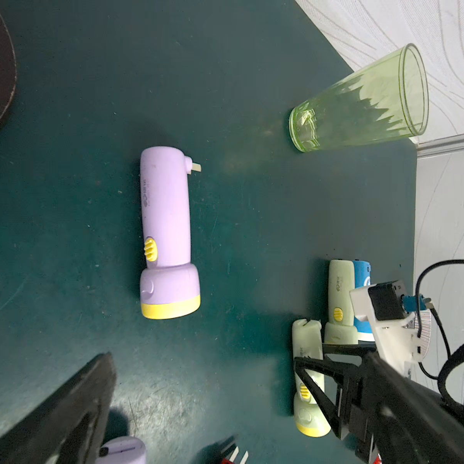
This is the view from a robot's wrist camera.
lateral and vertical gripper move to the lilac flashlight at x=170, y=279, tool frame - left: 5.1 centimeters / down: 3.2 centimeters
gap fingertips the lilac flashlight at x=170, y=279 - 10.9 centimeters
